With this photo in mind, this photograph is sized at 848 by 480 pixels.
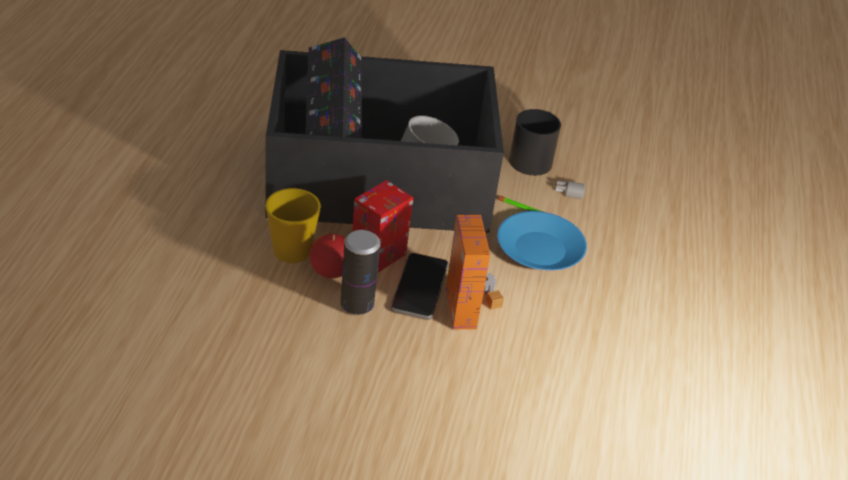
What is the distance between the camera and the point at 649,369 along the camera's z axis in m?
1.639

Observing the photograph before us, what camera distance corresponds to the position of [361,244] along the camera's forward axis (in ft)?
5.208

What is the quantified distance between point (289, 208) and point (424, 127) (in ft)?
0.958

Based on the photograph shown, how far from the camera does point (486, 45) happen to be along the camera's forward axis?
2.317m

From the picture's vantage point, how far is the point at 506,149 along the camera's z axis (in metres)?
2.035

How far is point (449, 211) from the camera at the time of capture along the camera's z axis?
1.812m

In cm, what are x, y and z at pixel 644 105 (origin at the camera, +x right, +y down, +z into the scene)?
(44.8, -27.3, 219.9)

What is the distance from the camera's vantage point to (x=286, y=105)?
1.966 metres

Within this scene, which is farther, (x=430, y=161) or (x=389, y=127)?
(x=389, y=127)

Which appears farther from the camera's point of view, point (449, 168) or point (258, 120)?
point (258, 120)

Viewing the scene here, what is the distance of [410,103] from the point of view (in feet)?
6.452

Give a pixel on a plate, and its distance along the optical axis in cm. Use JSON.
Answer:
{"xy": [542, 240], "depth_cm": 183.8}

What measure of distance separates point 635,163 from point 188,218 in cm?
83.4

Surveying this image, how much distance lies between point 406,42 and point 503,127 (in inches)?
13.58

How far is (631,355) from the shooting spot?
1.657 meters

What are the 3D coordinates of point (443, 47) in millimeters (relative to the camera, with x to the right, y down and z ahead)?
(41, -408, 2294)

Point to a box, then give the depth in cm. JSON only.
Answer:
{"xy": [467, 272], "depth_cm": 158.4}

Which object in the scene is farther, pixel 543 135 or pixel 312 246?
pixel 543 135

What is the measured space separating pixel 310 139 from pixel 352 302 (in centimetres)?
27.2
